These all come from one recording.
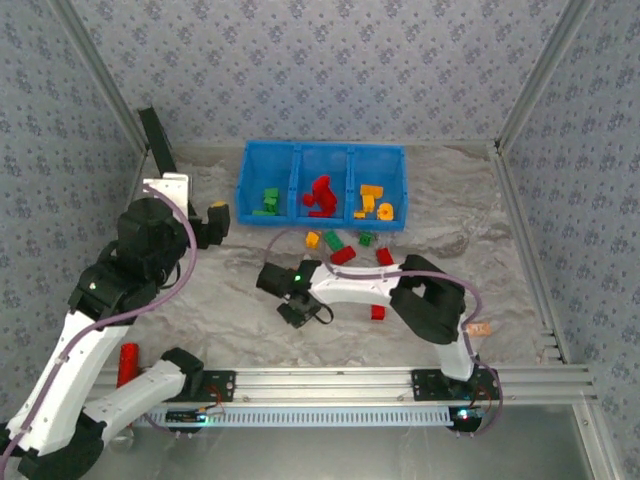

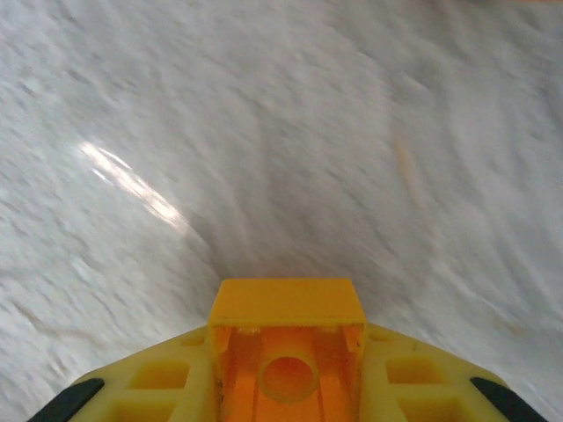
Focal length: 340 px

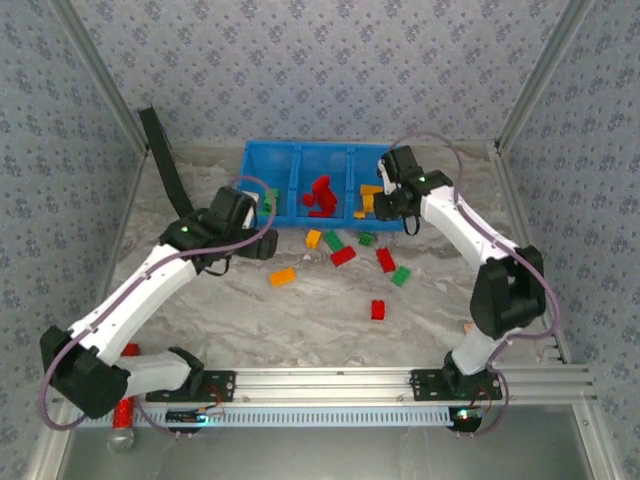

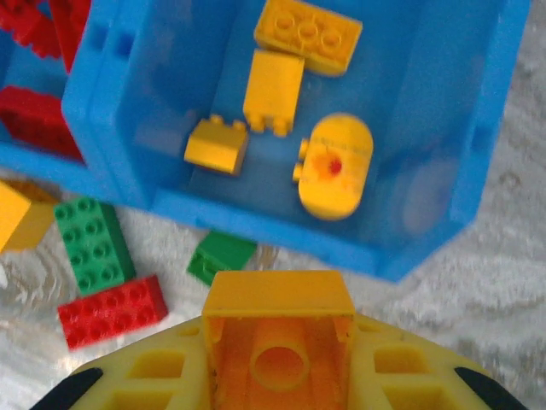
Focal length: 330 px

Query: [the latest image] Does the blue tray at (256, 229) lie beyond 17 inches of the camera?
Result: No
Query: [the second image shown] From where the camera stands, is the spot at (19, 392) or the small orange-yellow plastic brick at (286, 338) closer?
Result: The small orange-yellow plastic brick at (286, 338)
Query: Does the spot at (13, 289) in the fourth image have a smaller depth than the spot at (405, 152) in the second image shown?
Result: No
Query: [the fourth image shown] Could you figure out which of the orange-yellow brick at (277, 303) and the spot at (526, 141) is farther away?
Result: The spot at (526, 141)
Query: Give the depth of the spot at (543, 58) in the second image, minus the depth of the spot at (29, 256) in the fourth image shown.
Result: -6.2 inches
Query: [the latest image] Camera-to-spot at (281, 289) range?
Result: ~3.1 inches
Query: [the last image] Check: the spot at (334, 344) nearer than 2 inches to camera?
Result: No
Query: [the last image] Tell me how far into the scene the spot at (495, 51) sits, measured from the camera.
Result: ~5.0 inches
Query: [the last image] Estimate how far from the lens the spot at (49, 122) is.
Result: ~8.2 inches
